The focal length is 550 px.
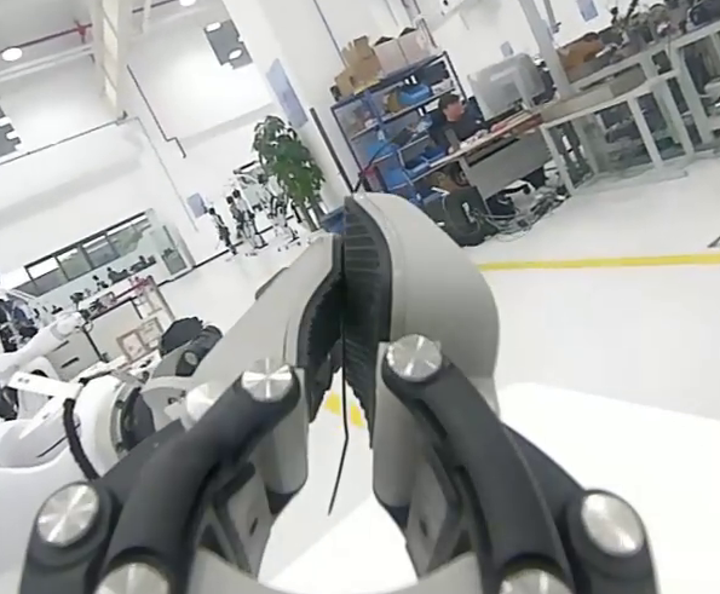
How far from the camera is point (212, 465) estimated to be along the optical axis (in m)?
0.075

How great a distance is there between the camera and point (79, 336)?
127.54 inches

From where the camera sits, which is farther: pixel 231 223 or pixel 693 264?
pixel 231 223

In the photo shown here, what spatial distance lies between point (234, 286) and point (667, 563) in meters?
5.647

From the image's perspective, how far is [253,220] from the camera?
6.238 meters

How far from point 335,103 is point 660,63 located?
98.80 inches

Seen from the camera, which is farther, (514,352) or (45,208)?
(45,208)

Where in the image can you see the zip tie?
[341, 466]

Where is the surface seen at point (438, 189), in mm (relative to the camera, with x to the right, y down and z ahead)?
(654, -946, 4532)

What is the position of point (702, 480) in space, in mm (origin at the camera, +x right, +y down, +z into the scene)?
(315, 164, 539)

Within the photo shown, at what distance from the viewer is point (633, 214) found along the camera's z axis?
10.683ft

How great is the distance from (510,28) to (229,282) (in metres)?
3.932

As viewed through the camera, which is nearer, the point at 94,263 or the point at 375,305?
the point at 375,305

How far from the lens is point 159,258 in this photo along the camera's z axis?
634.4 centimetres

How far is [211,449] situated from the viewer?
76mm

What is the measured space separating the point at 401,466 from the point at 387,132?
4852 millimetres

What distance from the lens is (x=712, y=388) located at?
173.2 cm

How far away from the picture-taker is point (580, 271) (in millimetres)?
2939
